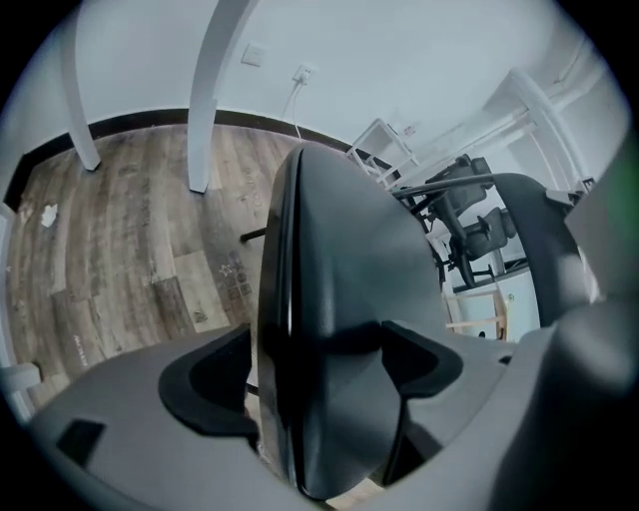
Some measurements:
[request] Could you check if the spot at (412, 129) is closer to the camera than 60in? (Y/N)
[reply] Y
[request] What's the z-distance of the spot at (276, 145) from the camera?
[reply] 27.9in
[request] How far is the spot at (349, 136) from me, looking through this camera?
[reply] 39.8in
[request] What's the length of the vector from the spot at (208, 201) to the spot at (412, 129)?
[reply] 53.4in
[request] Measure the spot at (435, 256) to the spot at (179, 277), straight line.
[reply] 86.9in
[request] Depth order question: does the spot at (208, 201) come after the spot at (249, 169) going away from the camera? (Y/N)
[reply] N
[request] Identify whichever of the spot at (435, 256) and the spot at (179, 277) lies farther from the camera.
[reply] the spot at (435, 256)
